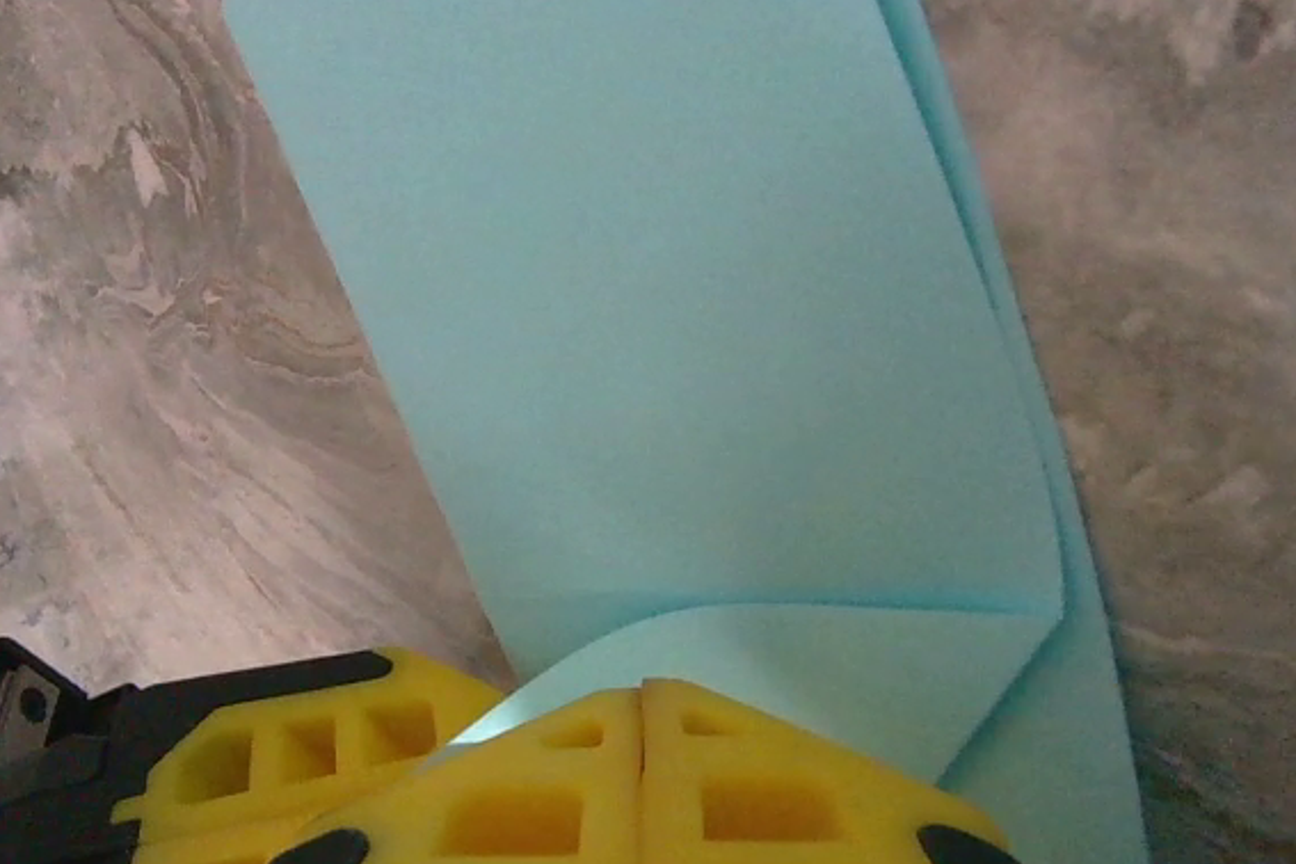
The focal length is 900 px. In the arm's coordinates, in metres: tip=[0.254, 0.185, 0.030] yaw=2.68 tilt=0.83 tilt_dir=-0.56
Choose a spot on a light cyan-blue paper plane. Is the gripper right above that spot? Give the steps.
Light cyan-blue paper plane: pixel (611, 106)
Where the gripper would land: (747, 658)
Gap right in the image ≈ -0.019 m
Gap up in the image ≈ 0.061 m
Image right, in the arm's axes = (cos(yaw), sin(yaw)) = (cos(2.68), sin(2.68)) = (-0.895, 0.445)
Image up, in the arm's axes = (-sin(yaw), cos(yaw)) = (-0.445, -0.895)
Move = gap right × image right + gap up × image up = -0.019 × (-0.895, 0.445) + 0.061 × (-0.445, -0.895) = (-0.010, -0.063) m
Target = tip + move = (0.254, 0.185) + (-0.010, -0.063) = (0.244, 0.122) m
Length of the move = √((-0.010)² + (-0.063)²) = 0.064 m
Lined up (within 0.02 m)? 0.064 ≥ 0.02, so no
